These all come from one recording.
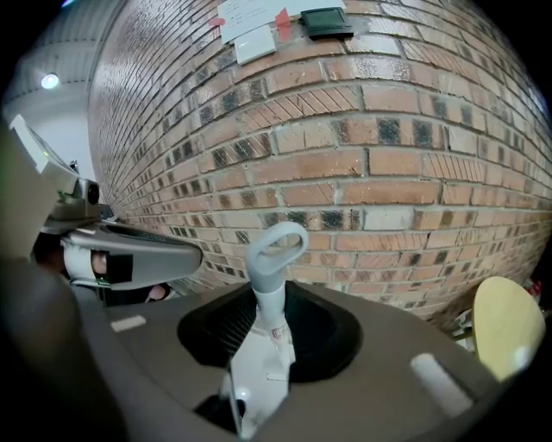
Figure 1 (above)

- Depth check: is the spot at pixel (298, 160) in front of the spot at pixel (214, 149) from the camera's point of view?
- yes
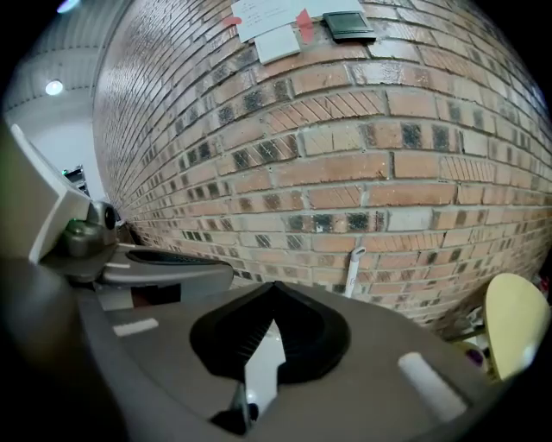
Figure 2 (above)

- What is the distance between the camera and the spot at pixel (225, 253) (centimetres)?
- around 50 centimeters
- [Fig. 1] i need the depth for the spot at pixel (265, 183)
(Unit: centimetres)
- around 30 centimeters
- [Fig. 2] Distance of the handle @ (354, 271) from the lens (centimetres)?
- around 32 centimeters
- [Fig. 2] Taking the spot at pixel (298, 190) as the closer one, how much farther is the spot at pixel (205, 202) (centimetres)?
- around 12 centimeters
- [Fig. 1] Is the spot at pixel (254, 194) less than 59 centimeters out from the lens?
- yes
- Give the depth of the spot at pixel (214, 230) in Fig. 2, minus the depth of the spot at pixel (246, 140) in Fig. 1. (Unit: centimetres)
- 20 centimeters
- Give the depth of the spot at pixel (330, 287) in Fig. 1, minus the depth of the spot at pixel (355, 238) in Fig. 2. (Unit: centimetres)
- 9 centimeters
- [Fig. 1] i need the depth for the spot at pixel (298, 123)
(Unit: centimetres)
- around 22 centimeters
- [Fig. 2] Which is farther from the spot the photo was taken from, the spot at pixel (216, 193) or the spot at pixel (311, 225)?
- the spot at pixel (216, 193)
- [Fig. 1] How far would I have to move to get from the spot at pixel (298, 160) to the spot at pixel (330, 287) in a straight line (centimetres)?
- around 38 centimeters
